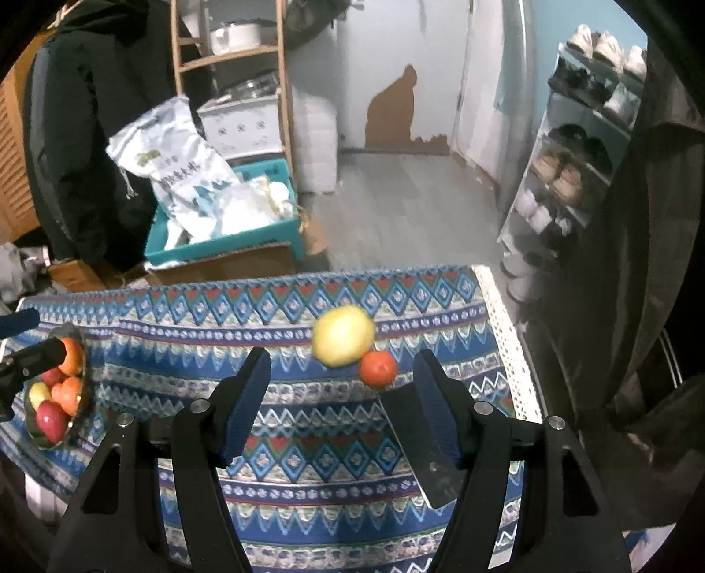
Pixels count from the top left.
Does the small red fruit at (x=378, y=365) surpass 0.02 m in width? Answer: yes
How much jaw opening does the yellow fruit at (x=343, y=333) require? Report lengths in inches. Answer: About 2.9 in across.
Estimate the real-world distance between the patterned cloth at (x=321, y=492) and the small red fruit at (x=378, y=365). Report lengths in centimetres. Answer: About 16.3 cm.
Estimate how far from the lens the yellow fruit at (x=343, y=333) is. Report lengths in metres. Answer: About 0.301 m.
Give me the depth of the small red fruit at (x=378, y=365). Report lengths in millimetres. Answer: It's 297 mm away.
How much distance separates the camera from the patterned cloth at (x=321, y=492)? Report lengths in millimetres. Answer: 234 mm.
